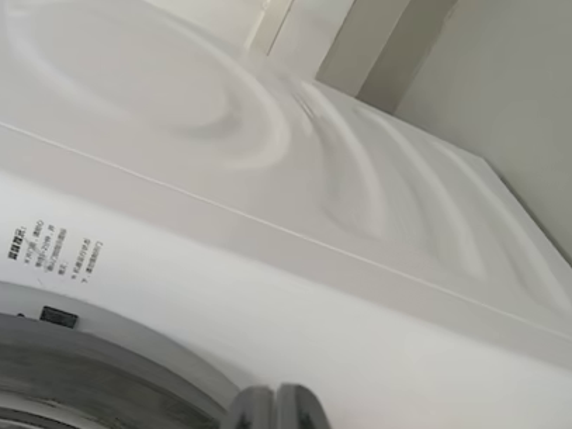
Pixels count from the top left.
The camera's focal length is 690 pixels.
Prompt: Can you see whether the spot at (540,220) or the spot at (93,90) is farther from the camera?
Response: spot at (540,220)

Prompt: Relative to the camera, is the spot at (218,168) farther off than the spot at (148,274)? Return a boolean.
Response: True

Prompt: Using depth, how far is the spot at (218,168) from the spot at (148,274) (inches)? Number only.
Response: 5.2

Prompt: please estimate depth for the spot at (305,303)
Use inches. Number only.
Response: 16.4

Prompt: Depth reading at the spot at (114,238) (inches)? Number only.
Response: 15.0

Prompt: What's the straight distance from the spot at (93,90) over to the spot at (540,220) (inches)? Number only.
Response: 19.1

